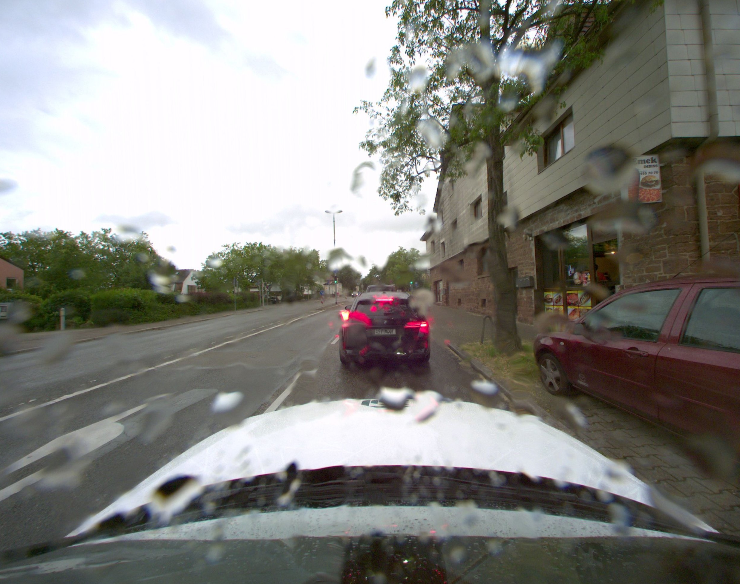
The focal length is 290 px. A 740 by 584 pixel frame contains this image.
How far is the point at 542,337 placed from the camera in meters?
3.86

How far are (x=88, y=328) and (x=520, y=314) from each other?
2185cm

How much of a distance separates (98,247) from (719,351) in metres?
73.5

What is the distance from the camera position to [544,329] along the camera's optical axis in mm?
4028

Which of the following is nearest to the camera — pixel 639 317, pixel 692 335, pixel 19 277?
pixel 692 335

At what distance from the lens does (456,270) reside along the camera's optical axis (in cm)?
1882

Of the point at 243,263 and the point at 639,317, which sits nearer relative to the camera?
the point at 639,317

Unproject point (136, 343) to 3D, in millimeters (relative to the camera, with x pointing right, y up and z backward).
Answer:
(-7927, -1723, -10221)

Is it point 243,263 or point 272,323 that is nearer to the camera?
point 272,323

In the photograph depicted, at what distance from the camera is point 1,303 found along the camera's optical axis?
669 inches

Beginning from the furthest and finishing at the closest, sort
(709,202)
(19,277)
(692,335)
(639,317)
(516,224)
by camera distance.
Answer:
(19,277), (516,224), (709,202), (639,317), (692,335)

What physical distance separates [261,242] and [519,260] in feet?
180

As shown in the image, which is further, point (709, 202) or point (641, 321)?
point (709, 202)

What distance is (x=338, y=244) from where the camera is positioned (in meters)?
32.3

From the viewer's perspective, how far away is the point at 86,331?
48.4ft

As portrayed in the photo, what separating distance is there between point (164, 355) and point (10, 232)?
242 ft

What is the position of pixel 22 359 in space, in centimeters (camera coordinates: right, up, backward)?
(-971, -186, -853)

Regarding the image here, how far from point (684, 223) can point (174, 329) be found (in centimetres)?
1821

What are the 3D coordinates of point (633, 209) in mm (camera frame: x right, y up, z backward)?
(5508, 1708, -5813)

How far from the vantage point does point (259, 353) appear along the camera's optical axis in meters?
7.29

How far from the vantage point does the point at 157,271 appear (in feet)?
132

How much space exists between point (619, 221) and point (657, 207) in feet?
2.78

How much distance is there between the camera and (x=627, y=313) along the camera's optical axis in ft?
8.49
